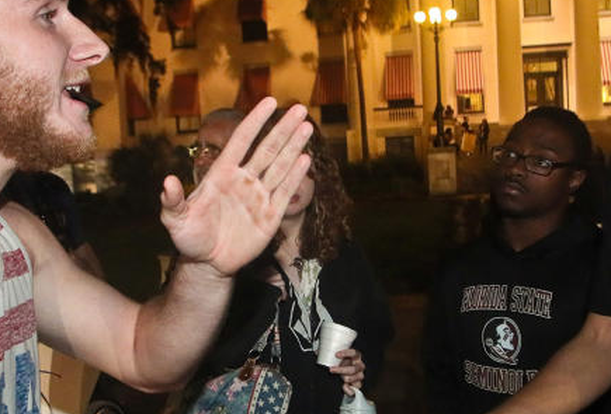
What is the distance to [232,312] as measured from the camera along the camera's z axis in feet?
10.0

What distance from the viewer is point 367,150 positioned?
35865 mm

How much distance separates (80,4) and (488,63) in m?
19.1

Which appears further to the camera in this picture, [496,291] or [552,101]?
[552,101]

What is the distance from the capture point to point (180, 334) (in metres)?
2.02

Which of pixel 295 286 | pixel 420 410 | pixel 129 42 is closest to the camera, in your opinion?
pixel 295 286

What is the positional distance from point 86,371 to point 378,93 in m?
35.0

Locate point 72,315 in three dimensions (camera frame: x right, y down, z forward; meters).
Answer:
(-0.61, 0.28, 2.14)

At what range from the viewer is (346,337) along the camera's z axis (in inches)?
104

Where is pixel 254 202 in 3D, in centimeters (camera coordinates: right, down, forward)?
(-12, -1, 196)

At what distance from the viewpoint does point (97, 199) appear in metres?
22.6

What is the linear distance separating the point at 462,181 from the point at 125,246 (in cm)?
1226

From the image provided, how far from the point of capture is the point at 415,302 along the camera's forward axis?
369 inches

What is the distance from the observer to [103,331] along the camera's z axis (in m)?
2.14

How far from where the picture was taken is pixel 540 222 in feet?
10.5

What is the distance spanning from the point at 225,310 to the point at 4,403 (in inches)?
21.4

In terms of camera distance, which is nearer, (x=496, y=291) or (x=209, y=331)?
(x=209, y=331)

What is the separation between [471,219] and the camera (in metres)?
10.4

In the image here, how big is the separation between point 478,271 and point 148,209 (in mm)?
20211

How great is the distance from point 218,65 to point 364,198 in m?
19.8

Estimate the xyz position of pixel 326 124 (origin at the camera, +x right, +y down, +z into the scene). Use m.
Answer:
(1.01, -3.83, 38.45)

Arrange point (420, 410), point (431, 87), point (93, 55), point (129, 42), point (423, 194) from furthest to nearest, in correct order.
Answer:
point (431, 87)
point (129, 42)
point (423, 194)
point (420, 410)
point (93, 55)

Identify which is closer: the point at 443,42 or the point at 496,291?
the point at 496,291
